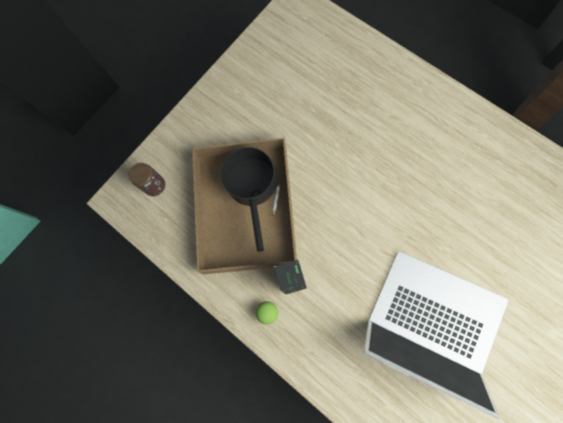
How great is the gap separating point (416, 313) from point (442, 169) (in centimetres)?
46.5

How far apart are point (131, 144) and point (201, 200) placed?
1.06m

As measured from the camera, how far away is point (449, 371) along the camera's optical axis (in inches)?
45.85

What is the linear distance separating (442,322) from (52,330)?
1.80 meters

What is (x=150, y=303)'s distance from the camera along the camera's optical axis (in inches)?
82.28

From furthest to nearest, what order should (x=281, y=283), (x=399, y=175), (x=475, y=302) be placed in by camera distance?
1. (x=399, y=175)
2. (x=475, y=302)
3. (x=281, y=283)

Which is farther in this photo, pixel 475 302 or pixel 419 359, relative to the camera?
pixel 475 302

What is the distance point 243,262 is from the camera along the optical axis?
1377 millimetres

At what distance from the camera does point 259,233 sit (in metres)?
1.28

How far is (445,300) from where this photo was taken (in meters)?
1.29

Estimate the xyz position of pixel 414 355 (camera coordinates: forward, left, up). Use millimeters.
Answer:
(1177, -361, -390)

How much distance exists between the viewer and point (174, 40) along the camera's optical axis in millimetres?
2429

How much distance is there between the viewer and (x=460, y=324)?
4.172 ft

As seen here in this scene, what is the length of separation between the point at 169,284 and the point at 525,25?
225.9cm

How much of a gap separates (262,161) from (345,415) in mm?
815

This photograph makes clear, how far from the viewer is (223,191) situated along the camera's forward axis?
4.717 feet

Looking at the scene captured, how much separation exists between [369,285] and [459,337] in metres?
0.29

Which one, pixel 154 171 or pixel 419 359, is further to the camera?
pixel 154 171

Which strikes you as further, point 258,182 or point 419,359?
point 258,182

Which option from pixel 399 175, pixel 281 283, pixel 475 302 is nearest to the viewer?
pixel 281 283

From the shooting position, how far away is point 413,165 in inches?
55.53

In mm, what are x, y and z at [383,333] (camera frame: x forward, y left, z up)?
(1238, -292, -347)

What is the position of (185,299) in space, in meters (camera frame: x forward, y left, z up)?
(2.082, 0.461, -0.419)
